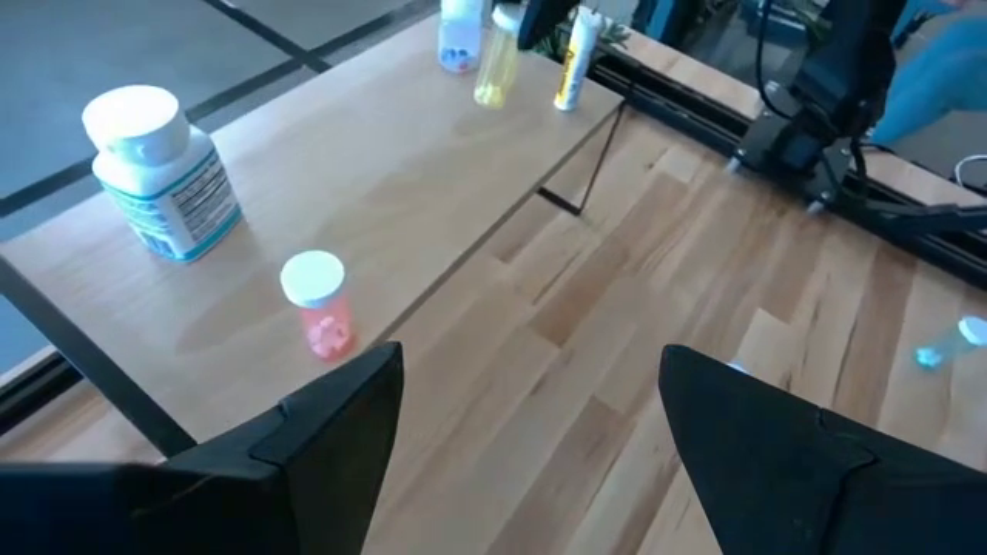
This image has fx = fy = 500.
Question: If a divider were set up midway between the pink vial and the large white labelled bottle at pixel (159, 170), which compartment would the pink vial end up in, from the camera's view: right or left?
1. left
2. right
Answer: 2.

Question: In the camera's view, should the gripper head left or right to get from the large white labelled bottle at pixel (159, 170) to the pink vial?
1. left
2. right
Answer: 2.

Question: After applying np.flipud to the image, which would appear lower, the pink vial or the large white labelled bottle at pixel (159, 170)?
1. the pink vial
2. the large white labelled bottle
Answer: 2.

